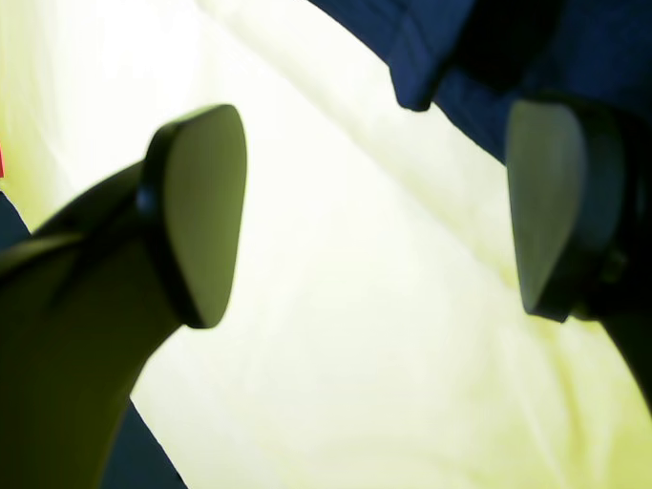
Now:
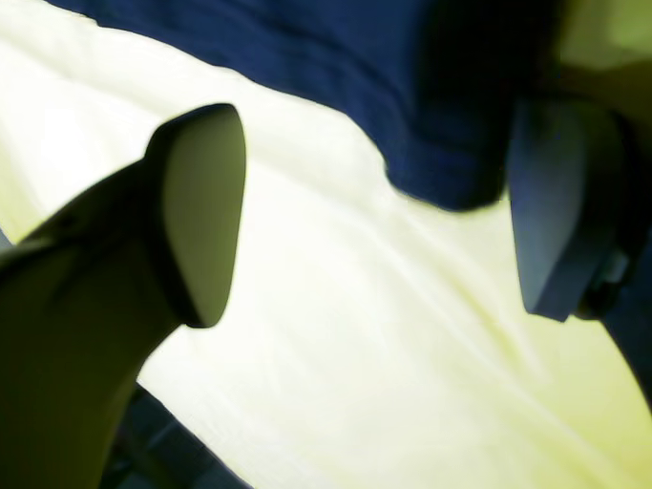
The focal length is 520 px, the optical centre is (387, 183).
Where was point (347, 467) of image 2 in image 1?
[299, 463]
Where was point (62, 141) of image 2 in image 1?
[147, 46]
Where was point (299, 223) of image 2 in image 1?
[417, 251]
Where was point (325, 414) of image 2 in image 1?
[307, 411]
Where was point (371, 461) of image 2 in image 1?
[335, 470]
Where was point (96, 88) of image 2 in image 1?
[241, 26]
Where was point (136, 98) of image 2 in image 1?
[290, 60]
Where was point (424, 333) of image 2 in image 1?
[498, 400]
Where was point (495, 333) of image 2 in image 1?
[589, 436]
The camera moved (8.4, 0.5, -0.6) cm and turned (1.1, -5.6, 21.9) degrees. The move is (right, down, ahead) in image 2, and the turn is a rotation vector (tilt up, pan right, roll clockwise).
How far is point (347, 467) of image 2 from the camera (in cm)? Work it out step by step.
Same point in image 1: (299, 463)
Lens distortion: small
Corrected for the turn = (299, 463) rotated by (-1.1, 5.6, -21.9) degrees = (462, 479)
Parallax in x = 462 - 347 = 115 px
Pixels from centre = 462 - 387 = 75 px
Depth = (focal length × move right - pixels from centre × move ahead) / parallax = (520 × 8.4 - 75 × (-0.6)) / 115 = (4368 - (-45)) / 115 = 4413 / 115 = 38.4 cm
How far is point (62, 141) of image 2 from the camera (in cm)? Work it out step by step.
Same point in image 1: (147, 46)
Lens distortion: small
Corrected for the turn = (147, 46) rotated by (-1.1, 5.6, -21.9) degrees = (176, 147)
Parallax in x = 176 - 62 = 114 px
Pixels from centre = 176 - 387 = -211 px
Depth = (focal length × move right - pixels from centre × move ahead) / parallax = (520 × 8.4 - (-211) × (-0.6)) / 114 = (4368 - 126.6) / 114 = 4241.4 / 114 = 37.2 cm
